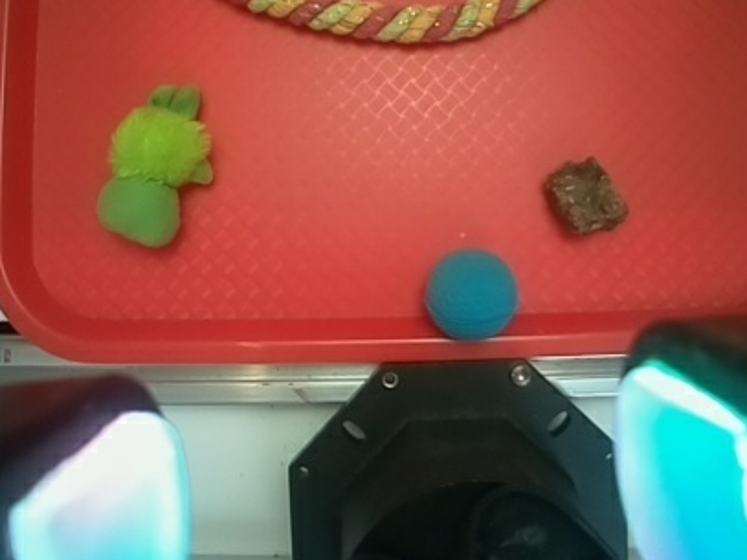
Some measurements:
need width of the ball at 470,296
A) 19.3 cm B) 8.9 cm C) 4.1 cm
C
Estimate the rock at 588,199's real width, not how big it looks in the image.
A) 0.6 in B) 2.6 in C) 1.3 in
C
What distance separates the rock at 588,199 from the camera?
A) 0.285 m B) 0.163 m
A
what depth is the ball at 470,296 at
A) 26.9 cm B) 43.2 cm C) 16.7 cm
A
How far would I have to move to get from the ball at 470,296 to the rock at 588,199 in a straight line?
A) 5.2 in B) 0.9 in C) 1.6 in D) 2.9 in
D
